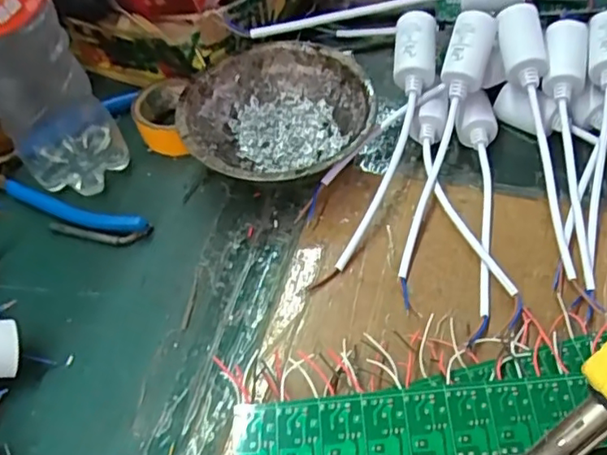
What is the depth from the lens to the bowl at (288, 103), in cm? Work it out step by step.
Opposite edges: (175, 110), (376, 110)
True size parallel to the image plane ≈ 13.6 cm
Size in pixels = 376 - 175 = 201 px
Focal length ≈ 590 px
Depth = focal length · true size / size in pixels = 590 · 13.6 / 201 = 39.9 cm
